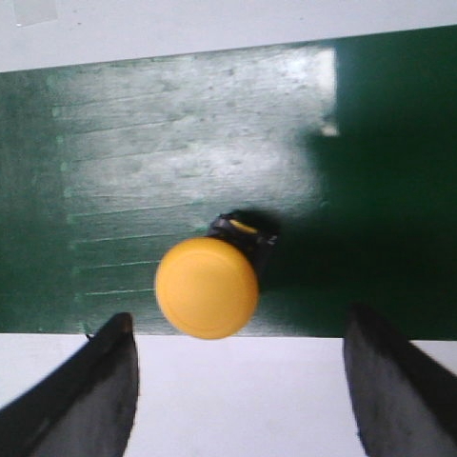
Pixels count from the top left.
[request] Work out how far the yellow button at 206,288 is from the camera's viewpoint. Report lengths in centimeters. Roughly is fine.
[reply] The depth is 18 cm.
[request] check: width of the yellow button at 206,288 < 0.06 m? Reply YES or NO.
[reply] YES
